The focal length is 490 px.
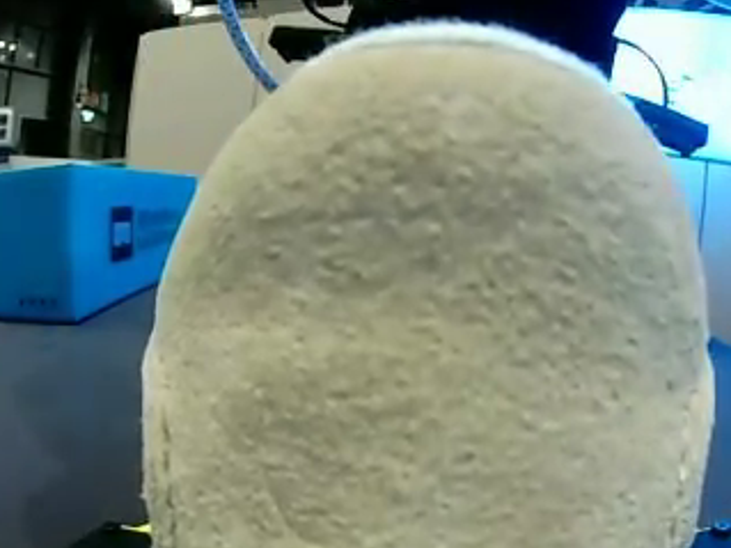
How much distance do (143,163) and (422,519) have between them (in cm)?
290.8

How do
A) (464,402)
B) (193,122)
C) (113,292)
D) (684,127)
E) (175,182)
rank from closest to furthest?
(464,402) → (684,127) → (113,292) → (175,182) → (193,122)

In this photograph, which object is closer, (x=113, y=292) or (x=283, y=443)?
(x=283, y=443)

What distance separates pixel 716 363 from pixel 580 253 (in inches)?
16.35

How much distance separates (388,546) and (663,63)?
6.967 feet

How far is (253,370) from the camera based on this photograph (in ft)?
0.15

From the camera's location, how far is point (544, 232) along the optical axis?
0.04 metres

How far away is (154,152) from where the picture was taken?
2536 millimetres

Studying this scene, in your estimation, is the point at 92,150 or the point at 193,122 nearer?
the point at 193,122

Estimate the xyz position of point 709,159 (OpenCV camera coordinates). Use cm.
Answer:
(131.2, -48.4, 150.4)

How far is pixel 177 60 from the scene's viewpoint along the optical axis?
8.073 feet

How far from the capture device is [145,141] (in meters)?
2.54

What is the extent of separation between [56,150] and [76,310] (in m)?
6.04

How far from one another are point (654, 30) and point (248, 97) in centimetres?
197.5

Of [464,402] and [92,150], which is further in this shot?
[92,150]

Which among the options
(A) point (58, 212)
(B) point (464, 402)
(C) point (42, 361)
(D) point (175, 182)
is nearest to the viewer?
(B) point (464, 402)

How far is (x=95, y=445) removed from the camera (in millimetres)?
189

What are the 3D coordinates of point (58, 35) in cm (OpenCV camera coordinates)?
(-397.7, -309.3, 472.3)

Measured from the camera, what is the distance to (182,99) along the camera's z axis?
97.65 inches

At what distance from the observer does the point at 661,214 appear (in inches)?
1.76

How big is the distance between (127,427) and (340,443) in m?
0.21

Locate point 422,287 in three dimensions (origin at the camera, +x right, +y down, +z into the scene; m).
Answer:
(0.005, 0.001, 0.045)

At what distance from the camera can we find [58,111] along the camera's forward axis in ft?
16.22
